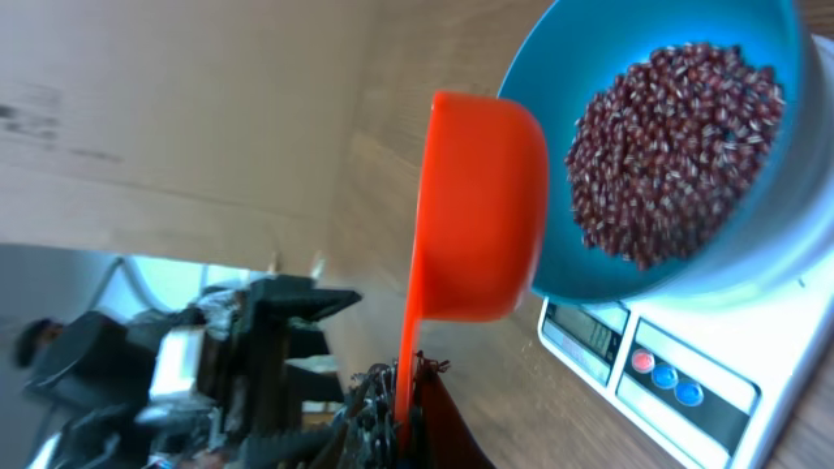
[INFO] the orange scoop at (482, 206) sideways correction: Right by 0.015 metres.
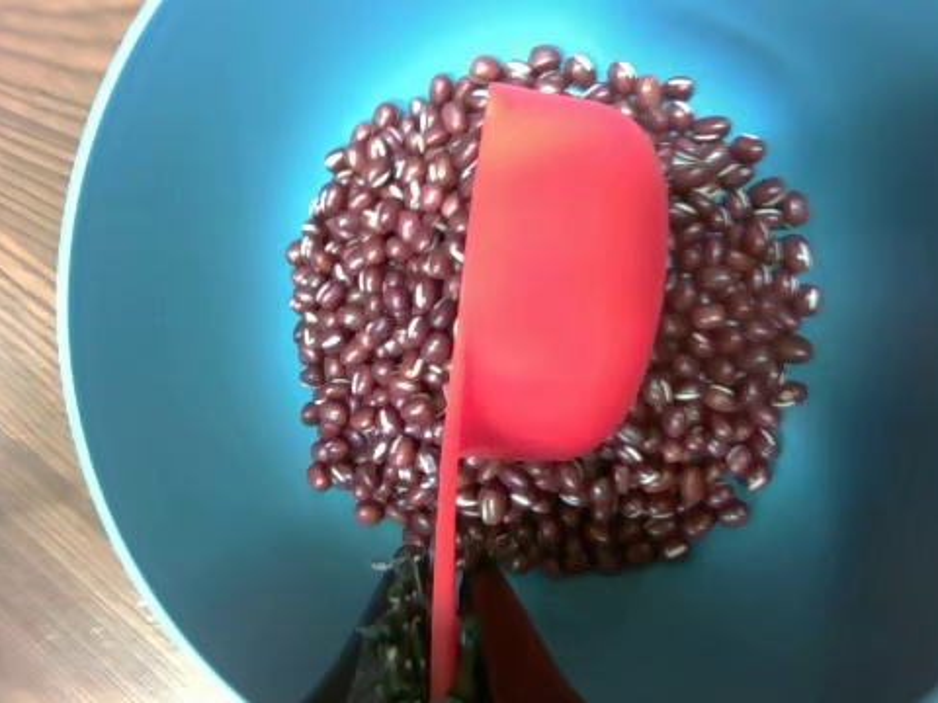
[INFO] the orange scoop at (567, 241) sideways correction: Right by 0.017 metres.
